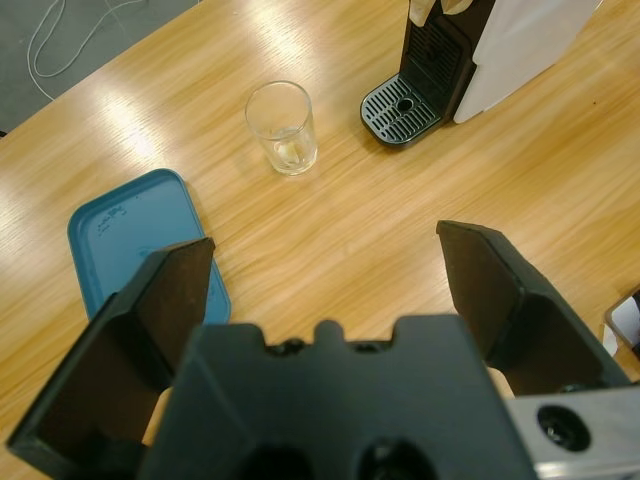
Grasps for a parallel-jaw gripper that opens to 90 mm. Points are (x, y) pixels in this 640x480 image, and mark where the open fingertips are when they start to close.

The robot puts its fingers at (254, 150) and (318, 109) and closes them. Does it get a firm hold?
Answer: Yes

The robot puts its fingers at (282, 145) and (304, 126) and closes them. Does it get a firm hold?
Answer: No

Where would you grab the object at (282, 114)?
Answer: [[246, 138], [319, 110]]

